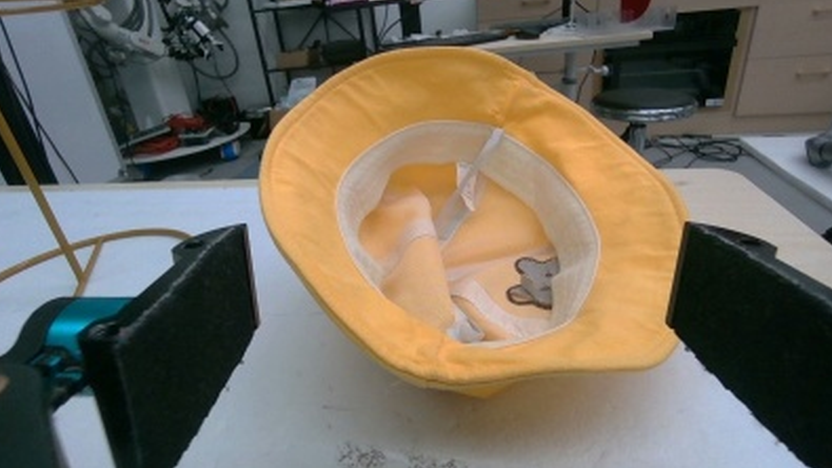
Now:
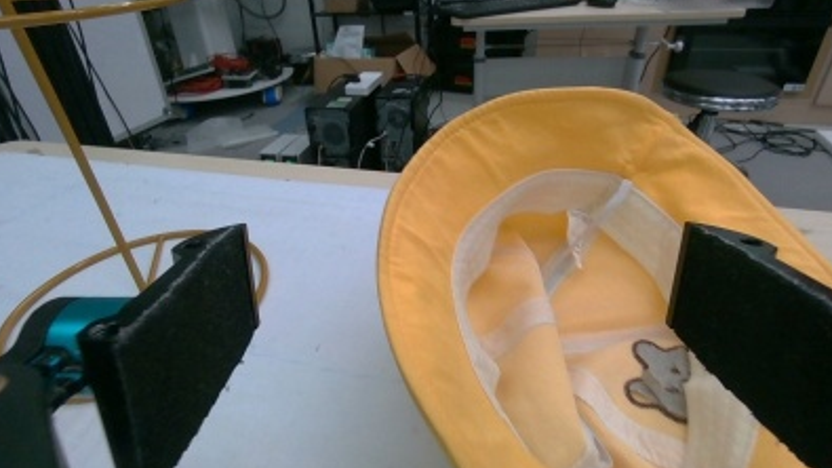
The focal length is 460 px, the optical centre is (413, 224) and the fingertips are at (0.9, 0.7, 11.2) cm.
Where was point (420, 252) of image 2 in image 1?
[303, 170]
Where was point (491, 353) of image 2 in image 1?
[384, 267]
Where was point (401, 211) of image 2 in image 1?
[285, 140]
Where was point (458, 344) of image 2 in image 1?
[336, 238]
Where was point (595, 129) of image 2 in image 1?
[460, 83]
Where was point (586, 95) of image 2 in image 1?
[446, 54]
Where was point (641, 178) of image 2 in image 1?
[511, 126]
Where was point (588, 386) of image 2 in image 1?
[471, 290]
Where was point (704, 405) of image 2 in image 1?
[562, 287]
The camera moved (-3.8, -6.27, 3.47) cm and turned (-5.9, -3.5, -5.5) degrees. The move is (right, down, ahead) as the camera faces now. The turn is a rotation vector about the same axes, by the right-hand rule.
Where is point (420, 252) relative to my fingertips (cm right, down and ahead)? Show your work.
Match in image 1: (303, 170)
Lens distortion: small
With the camera's turn undone = (303, 170) rotated by (5.9, 3.5, 5.5) degrees = (339, 113)
Disparity in y = 113 − 252 = -139 px
Pixels from centre = 113 − 224 = -111 px
Depth = (focal length × move down − pixels from centre × move ahead) / disparity = (460 × (-6.27) − (-111) × 3.47) / (-139) = (-2884.2 − (-385.17)) / (-139) = -2499.03 / (-139) = 18.0 cm
Right of the camera = (x − centre x) × depth / focal length = (420 − 413) × 18.0 / 460 = 0.3 cm
Down from the camera = (y − centre y) × depth / focal length = (252 − 224) × 18.0 / 460 = 1.1 cm
Offset = (right, down, depth) − fingertips = (0.3, 1.1, 18.0) − (0.9, 0.7, 11.2) = (-0.6, 0.4, 6.8) cm
Is that point where the fingertips would close? no
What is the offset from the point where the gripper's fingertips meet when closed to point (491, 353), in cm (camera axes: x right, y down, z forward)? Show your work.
Match in image 1: (384, 267)
Lens distortion: small
With the camera's turn undone = (384, 267) rotated by (5.9, 3.5, 5.5) degrees = (410, 218)
Disparity in y = 218 − 353 = -135 px
Pixels from centre = 218 − 224 = -6 px
Depth = (focal length × move down − pixels from centre × move ahead) / disparity = (460 × (-6.27) − (-6) × 3.47) / (-135) = (-2884.2 − (-20.82)) / (-135) = -2863.38 / (-135) = 21.2 cm
Right of the camera = (x − centre x) × depth / focal length = (491 − 413) × 21.2 / 460 = 3.6 cm
Down from the camera = (y − centre y) × depth / focal length = (353 − 224) × 21.2 / 460 = 5.9 cm
Offset = (right, down, depth) − fingertips = (3.6, 5.9, 21.2) − (0.9, 0.7, 11.2) = (2.7, 5.2, 10.0) cm
Is that point where the fingertips would close? no
